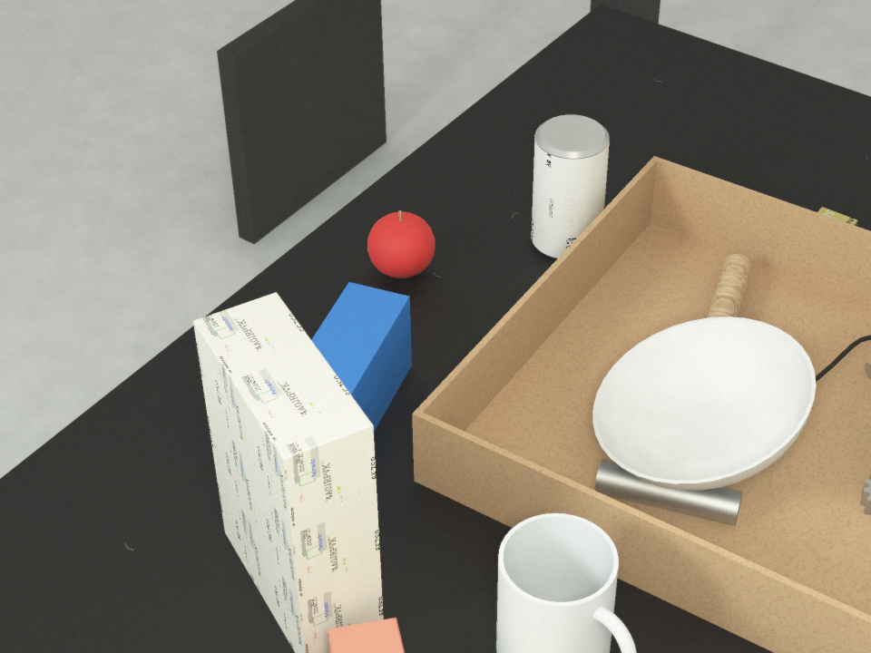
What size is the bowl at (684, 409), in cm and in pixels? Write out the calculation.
True span ≈ 17.0 cm
Edge pixels: (596, 435), (813, 373)
Span in the image = √((813 − 596)² + (435 − 373)²) = 226 px
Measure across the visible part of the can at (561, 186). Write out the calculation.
True span ≈ 6.4 cm
Edge pixels: (534, 185), (605, 188)
Span in the image = √((605 − 534)² + (188 − 185)²) = 71 px
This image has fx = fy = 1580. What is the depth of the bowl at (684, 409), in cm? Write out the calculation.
Depth = focal length × true span ÷ span in the image = 1580 × 17.0 ÷ 226 = 118.8 cm
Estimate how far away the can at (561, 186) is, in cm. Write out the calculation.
Depth = focal length × true span ÷ span in the image = 1580 × 6.4 ÷ 71 = 142.4 cm
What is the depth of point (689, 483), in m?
1.145
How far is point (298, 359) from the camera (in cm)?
103.9
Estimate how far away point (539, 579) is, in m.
1.136
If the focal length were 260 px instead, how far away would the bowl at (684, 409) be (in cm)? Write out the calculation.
Depth = focal length × true span ÷ span in the image = 260 × 17.0 ÷ 226 = 19.6 cm
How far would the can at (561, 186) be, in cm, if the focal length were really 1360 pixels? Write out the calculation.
Depth = focal length × true span ÷ span in the image = 1360 × 6.4 ÷ 71 = 122.6 cm
